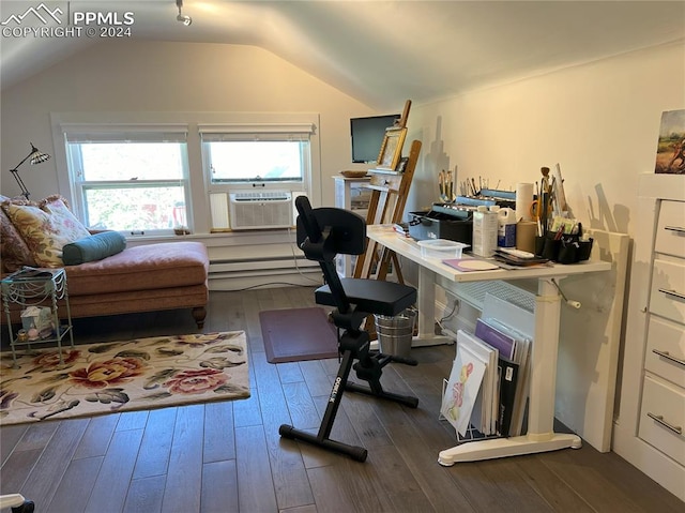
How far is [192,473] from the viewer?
1913mm

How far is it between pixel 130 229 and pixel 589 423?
388cm

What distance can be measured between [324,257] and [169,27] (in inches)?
110

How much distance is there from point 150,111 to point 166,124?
0.54ft

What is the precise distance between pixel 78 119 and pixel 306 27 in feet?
7.15

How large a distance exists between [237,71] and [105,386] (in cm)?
288

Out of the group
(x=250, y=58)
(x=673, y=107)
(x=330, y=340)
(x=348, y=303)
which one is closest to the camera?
(x=673, y=107)

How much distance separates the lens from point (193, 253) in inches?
140

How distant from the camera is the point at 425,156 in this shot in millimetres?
3691

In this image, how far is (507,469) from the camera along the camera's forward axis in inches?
75.3

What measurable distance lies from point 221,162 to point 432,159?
2.01 metres

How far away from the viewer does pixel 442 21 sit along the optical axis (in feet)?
7.41

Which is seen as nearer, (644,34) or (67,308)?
(644,34)

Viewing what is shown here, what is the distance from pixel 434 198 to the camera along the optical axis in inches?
141

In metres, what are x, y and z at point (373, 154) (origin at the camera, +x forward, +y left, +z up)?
(3.74, -0.23, 0.77)

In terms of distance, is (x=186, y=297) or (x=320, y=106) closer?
(x=186, y=297)

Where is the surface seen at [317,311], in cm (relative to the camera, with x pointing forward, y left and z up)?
(390, 20, -43)

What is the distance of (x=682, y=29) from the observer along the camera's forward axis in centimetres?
158

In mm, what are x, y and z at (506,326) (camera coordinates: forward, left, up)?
(2240, -743, -314)

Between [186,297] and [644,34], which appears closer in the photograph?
[644,34]

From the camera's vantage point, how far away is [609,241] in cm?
191

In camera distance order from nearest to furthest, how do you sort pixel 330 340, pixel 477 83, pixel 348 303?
1. pixel 348 303
2. pixel 477 83
3. pixel 330 340

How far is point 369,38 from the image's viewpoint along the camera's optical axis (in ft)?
9.34
